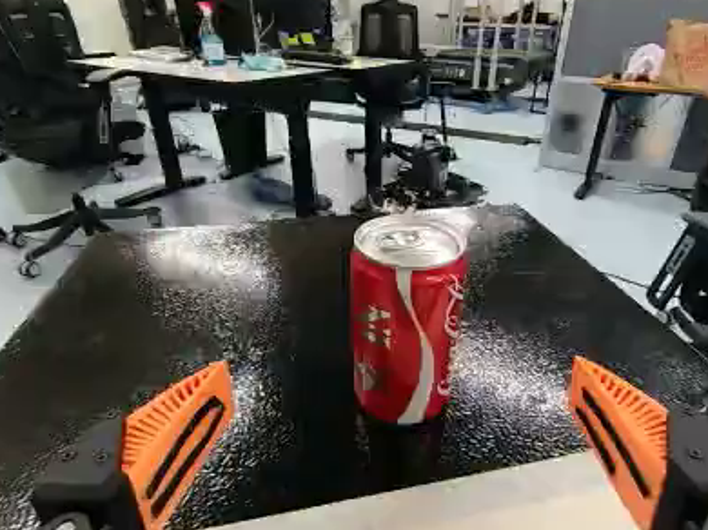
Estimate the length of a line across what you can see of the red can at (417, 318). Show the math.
Real span ≈ 5.2 cm
Edge pixels: (351, 318), (458, 318)
Span in the image = 458 - 351 = 107 px
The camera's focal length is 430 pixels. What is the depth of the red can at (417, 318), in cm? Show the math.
Distance from the camera = focal length · real span / span in the image = 430 · 5.2 / 107 = 20.9 cm
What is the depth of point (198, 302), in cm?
33.3
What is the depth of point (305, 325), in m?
0.313
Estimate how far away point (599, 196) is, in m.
2.947
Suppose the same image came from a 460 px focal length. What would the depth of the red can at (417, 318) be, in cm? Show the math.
Distance from the camera = focal length · real span / span in the image = 460 · 5.2 / 107 = 22.4 cm
